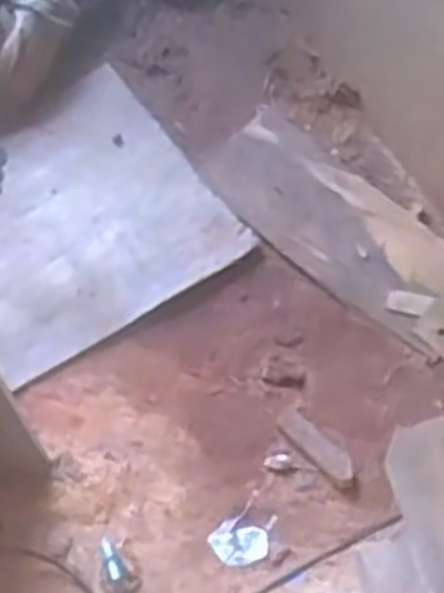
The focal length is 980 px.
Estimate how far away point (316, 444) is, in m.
1.655
